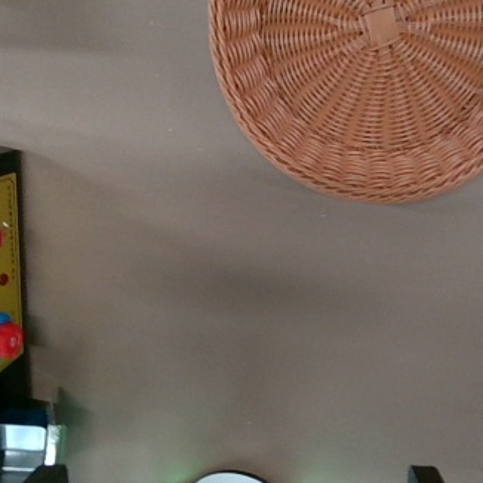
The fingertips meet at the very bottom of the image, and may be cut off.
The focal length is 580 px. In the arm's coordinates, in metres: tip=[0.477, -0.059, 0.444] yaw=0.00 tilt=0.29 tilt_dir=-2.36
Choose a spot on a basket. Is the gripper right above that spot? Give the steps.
Basket: pixel (388, 57)
Spot straight below the gripper: (358, 194)
Gap right in the picture ≈ 0.020 m
Gap up in the picture ≈ 0.116 m
Picture right, in the arm's axes = (cos(yaw), sin(yaw)) = (cos(0.00), sin(0.00)) = (1.000, 0.000)
Picture up, in the arm's axes = (-sin(yaw), cos(yaw)) = (0.000, 1.000)
Move = gap right × picture right + gap up × picture up = 0.020 × (1.000, 0.000) + 0.116 × (0.000, 1.000) = (0.020, 0.116) m
Target = tip + move = (0.477, -0.059) + (0.020, 0.116) = (0.497, 0.057) m
Length of the move = √(0.020² + 0.116²) = 0.118 m
Lined up (within 0.02 m)? 0.118 ≥ 0.02, so no
